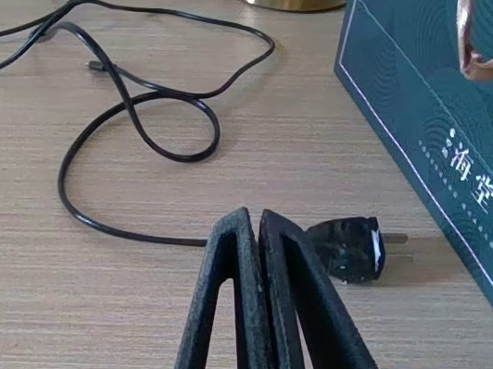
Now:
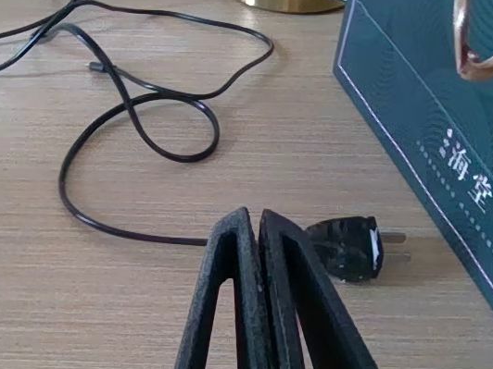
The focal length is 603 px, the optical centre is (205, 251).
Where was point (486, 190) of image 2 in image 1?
[489, 191]
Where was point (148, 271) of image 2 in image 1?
[148, 272]
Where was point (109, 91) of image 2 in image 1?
[109, 90]
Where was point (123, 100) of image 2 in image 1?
[123, 99]
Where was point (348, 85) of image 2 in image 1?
[350, 84]
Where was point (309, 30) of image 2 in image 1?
[310, 29]
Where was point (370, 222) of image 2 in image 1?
[371, 222]
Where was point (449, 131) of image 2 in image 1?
[452, 131]
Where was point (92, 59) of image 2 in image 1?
[91, 58]
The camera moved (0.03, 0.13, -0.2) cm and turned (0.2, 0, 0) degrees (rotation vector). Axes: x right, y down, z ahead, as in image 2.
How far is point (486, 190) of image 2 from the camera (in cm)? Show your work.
Match in image 1: (489, 191)
Lens distortion: small
Without the rotation = (489, 191) rotated by (-0.2, 0, 0) degrees = (489, 193)
Disparity in x = 489 − 486 = 3 px, too small to triangulate
Depth by eye ≈ 26.3 cm
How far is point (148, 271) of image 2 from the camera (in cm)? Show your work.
Match in image 1: (148, 272)
Lens distortion: small
Without the rotation = (148, 272) rotated by (-0.2, 0, 0) degrees = (148, 274)
Disparity in y = 274 − 271 = 3 px, too small to triangulate
Depth by eye ≈ 28.2 cm
